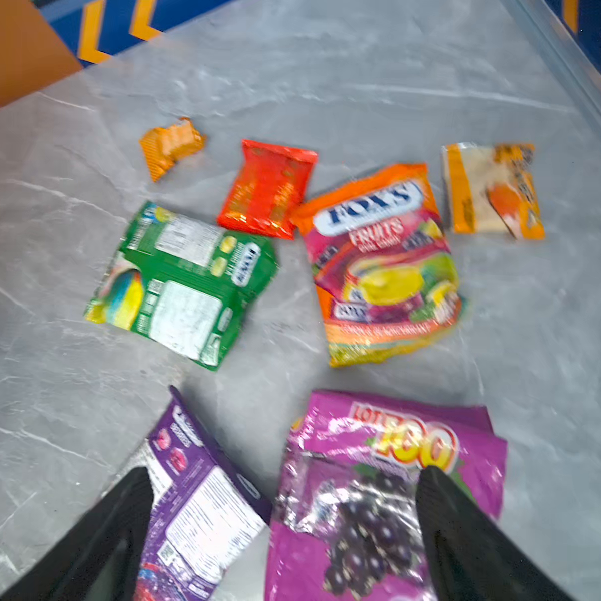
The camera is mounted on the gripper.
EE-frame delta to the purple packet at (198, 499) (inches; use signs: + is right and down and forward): [-2.6, 6.8, 4.3]
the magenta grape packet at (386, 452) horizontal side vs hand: right
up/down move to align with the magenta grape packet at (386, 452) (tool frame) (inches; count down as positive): 4.3
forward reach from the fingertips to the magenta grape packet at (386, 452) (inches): 3.8
